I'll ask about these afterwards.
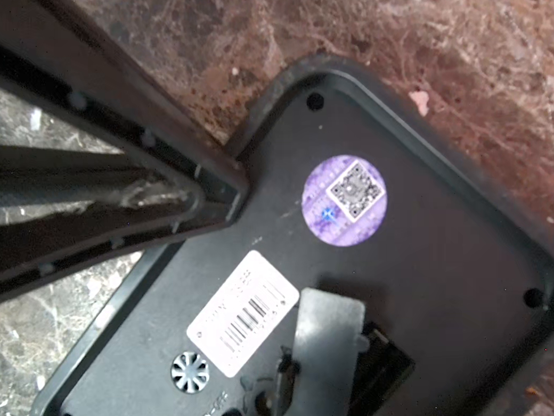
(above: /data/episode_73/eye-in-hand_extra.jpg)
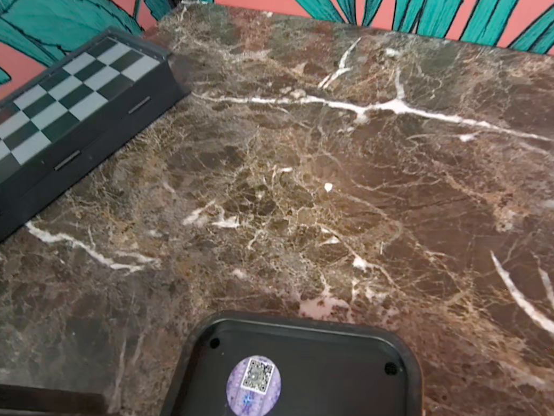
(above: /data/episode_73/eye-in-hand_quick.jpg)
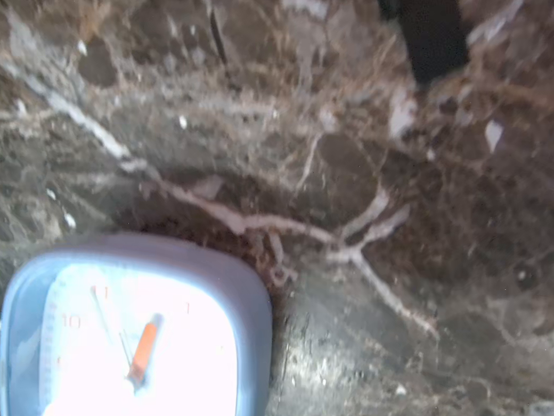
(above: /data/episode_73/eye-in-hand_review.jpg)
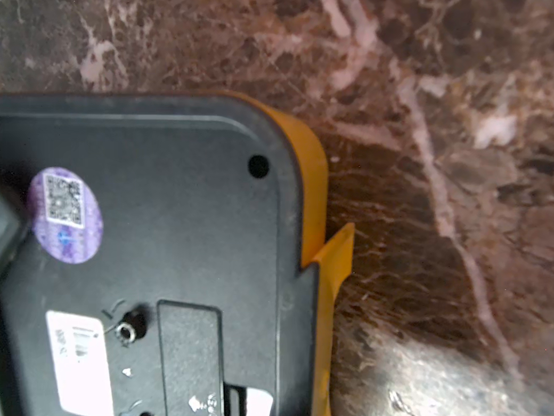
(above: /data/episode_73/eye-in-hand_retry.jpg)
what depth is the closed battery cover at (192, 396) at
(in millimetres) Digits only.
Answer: 97
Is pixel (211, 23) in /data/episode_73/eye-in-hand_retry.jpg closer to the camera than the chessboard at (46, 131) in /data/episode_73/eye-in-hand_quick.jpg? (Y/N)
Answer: Y
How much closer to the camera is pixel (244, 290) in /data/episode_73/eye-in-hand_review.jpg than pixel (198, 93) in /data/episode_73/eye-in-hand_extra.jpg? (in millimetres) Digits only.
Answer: 27
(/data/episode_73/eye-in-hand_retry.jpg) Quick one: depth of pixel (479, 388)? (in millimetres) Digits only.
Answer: 96
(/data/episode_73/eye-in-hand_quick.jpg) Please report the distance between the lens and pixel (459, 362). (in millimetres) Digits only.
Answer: 158
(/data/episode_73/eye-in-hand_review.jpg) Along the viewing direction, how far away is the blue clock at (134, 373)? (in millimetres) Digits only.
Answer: 123
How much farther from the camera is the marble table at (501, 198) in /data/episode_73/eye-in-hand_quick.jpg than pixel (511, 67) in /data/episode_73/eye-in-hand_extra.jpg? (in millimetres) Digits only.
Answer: 77
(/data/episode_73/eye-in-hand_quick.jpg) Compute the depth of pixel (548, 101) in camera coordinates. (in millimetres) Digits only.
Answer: 241
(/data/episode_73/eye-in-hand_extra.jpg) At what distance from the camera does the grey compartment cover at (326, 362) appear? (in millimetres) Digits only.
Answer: 93
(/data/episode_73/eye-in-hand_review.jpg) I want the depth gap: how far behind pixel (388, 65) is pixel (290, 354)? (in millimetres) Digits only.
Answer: 23
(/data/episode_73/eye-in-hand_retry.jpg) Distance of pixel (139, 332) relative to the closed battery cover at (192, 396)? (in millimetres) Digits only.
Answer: 23
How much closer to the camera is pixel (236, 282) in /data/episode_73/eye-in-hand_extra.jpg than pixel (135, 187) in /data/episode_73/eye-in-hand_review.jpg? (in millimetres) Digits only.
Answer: 47
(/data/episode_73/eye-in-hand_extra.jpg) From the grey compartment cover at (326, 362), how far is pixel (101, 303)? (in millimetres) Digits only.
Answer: 104
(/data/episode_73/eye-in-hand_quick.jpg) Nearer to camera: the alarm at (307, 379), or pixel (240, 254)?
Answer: alarm at (307, 379)
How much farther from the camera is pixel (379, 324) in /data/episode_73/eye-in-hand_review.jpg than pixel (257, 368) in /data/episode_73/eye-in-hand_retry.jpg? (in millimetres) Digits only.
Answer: 48
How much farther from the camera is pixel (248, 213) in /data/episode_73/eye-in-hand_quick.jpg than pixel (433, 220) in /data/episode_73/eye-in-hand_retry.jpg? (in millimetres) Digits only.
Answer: 151
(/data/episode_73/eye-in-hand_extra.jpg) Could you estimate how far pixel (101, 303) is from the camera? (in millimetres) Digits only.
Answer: 150
